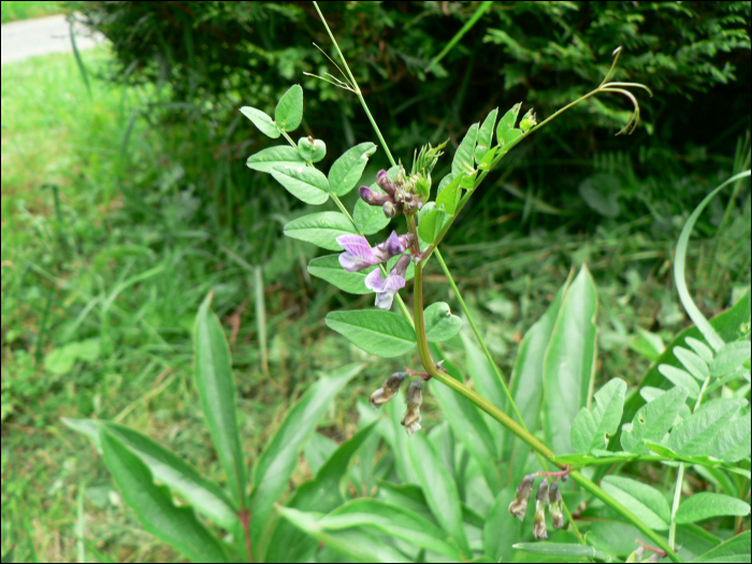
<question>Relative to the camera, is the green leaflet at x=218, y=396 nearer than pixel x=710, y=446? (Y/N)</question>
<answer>N</answer>
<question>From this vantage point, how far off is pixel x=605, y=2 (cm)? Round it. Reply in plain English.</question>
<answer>Pixel x=605, y=2 lies at roughly 45 centimetres from the camera.</answer>
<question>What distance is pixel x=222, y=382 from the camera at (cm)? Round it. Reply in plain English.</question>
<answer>From where the picture was taken, pixel x=222, y=382 is about 33 centimetres away.</answer>
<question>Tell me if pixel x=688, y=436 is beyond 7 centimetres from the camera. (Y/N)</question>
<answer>Y</answer>
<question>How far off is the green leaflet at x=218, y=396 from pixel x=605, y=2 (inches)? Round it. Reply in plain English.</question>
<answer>The distance of pixel x=605, y=2 from the green leaflet at x=218, y=396 is about 13 inches.</answer>
